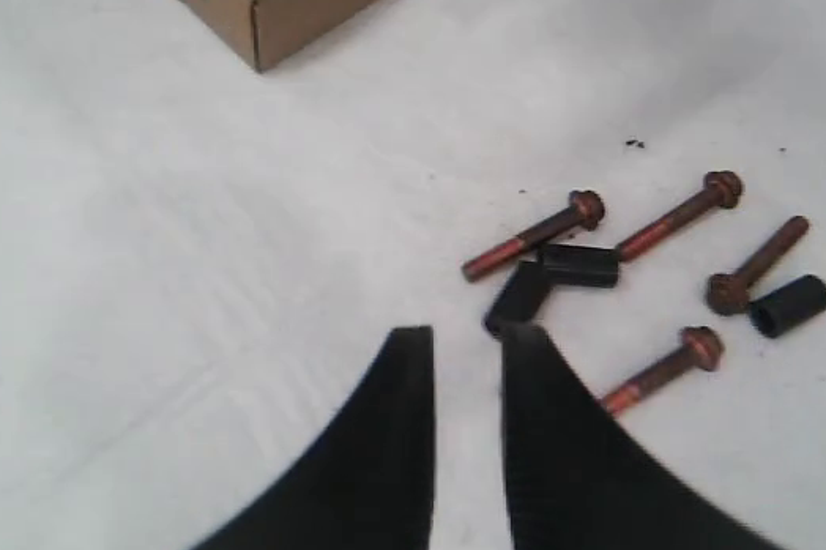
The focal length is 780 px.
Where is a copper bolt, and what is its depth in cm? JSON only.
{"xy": [702, 347], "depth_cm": 32.7}
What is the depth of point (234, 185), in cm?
34.9
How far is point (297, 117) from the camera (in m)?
0.371
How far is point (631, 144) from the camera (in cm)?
39.5
